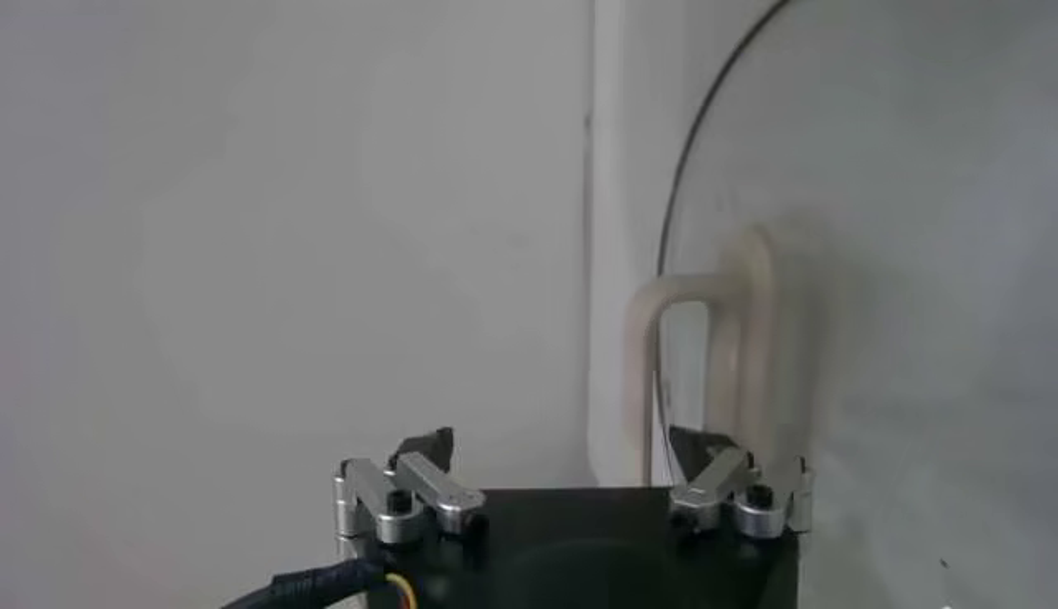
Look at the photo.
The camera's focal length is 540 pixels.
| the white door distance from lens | 14.5 cm |
